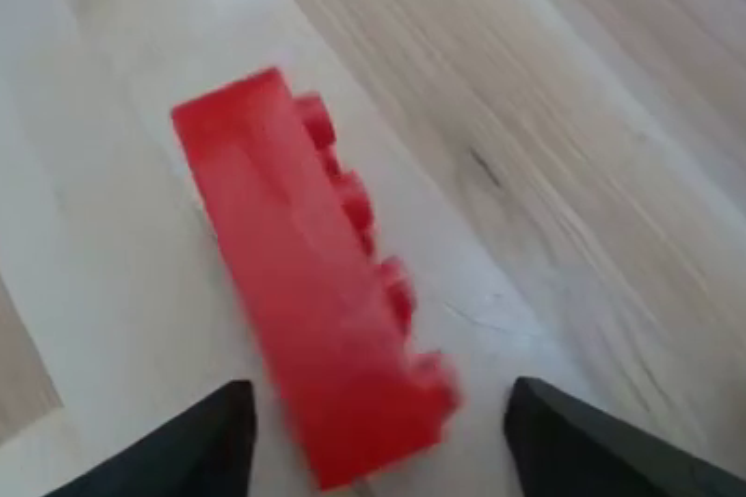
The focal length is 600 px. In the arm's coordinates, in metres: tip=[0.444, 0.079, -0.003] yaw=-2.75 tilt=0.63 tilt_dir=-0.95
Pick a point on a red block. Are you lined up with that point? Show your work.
Red block: at (369, 395)
Going straight down, the gripper lands at: (387, 407)
Offset right in the picture ≈ 0.000 m
Offset up in the picture ≈ -0.001 m
Picture right, in the arm's axes = (cos(yaw), sin(yaw)) = (cos(-2.75), sin(-2.75)) = (-0.924, -0.382)
Picture up, in the arm's axes = (-sin(yaw), cos(yaw)) = (0.382, -0.924)
Move = offset right × picture right + offset up × picture up = 0.000 × (-0.924, -0.382) + (-0.001) × (0.382, -0.924) = (0.000, 0.001) m
Target = tip + move = (0.444, 0.079) + (0.000, 0.001) = (0.444, 0.080) m
Distance to move = √(0.000² + 0.001²) = 0.001 m
Lined up (within 0.02 m)? 0.001 < 0.02, so yes
